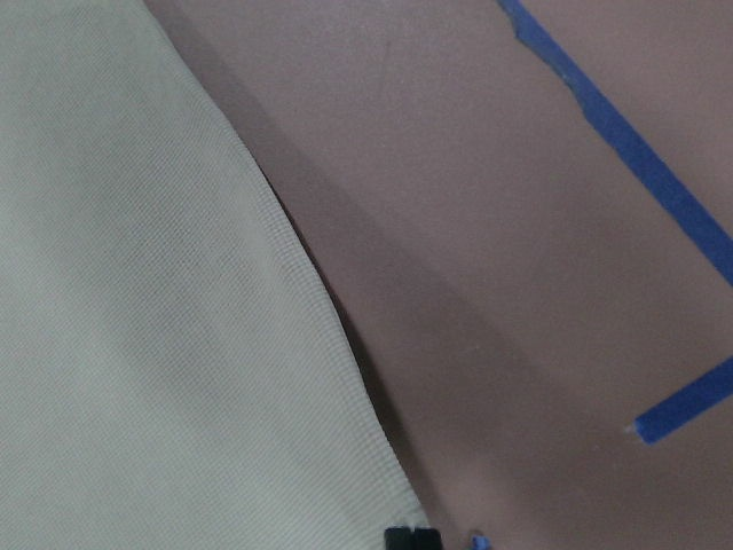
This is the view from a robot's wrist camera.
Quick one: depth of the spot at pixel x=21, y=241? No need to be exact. Roughly 26 cm.
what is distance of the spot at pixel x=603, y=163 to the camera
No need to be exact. I'd say 19 cm.
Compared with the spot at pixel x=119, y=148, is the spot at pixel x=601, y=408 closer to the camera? yes
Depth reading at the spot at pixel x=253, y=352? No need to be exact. Somewhere near 22 cm.
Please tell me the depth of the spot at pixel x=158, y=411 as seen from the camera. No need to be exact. Approximately 23 cm.
